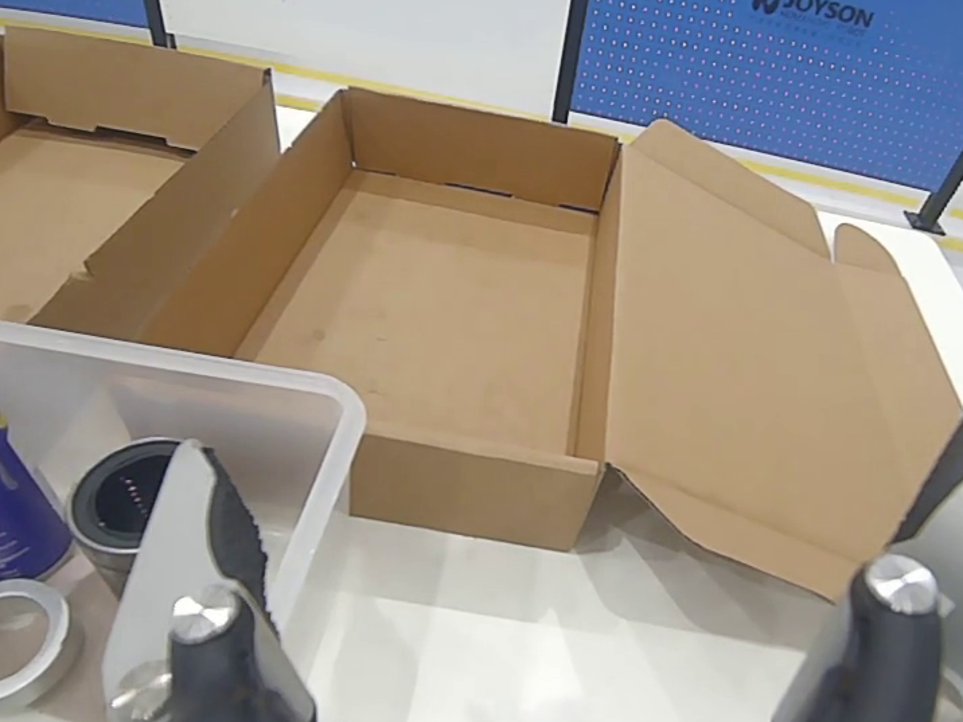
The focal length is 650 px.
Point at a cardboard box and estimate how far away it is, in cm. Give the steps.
Location: (534, 304)
Opposite edges: (102, 247), (957, 396)
Size in the image = √((957 − 102)² + (396 − 247)²) = 868 px
True size ≈ 52.8 cm
Depth = focal length × true size ÷ size in the image = 650 × 52.8 ÷ 868 = 39.5 cm
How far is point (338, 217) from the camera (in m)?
0.47
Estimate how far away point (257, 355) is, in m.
0.36
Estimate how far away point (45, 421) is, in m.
0.26
